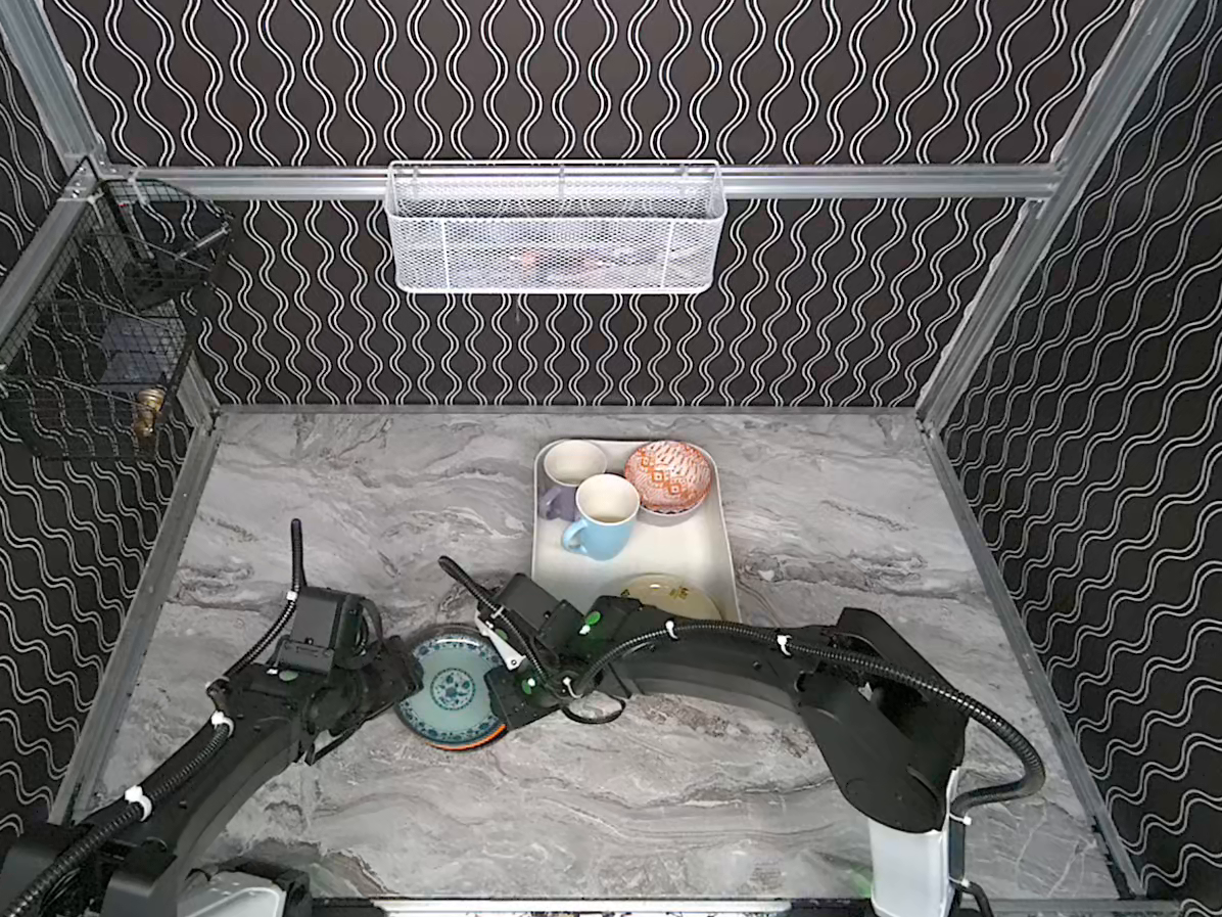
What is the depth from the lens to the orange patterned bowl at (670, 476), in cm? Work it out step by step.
Edges: (628, 476), (711, 476)
Actual size ≈ 11.4 cm
Size in the image = 711 - 628 = 83 px
Focal length ≈ 760 px
Depth = focal length · actual size / size in the image = 760 · 11.4 / 83 = 104.4 cm
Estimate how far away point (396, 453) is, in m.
1.18
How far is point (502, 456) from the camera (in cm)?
116.2
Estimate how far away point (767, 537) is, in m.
1.08
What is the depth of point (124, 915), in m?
0.41
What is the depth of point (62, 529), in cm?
89.9
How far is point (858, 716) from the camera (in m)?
0.49
